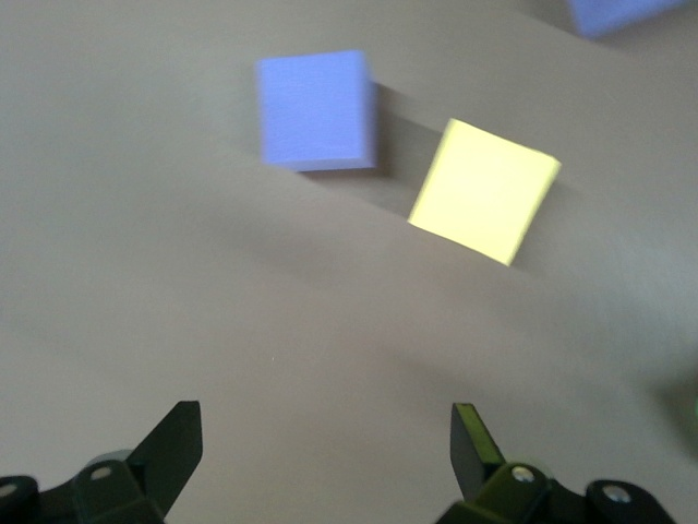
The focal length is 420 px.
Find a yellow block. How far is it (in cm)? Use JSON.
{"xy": [485, 186], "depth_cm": 23.3}
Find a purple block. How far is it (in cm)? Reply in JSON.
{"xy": [316, 97], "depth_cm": 24.4}
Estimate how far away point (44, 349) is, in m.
0.37
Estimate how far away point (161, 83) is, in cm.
31.9
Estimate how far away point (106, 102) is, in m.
0.33
